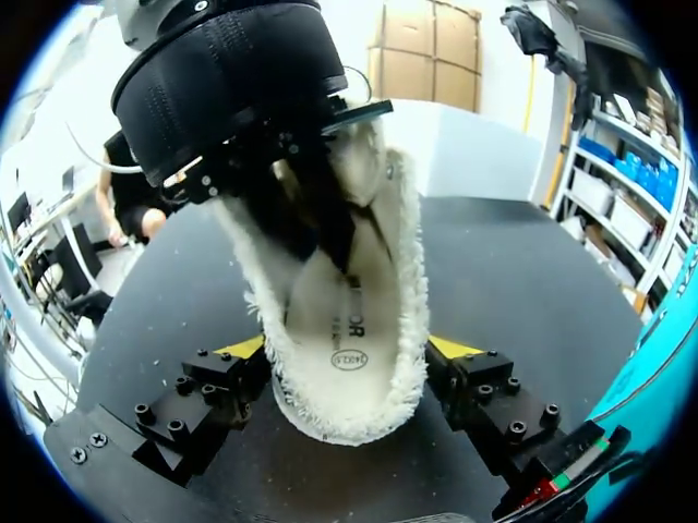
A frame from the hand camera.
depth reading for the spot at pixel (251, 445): 8 cm
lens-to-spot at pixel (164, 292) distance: 15 cm
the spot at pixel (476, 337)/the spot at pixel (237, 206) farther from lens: the spot at pixel (476, 337)
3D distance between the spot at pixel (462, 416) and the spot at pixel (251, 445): 10 cm
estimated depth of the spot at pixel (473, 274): 19 cm
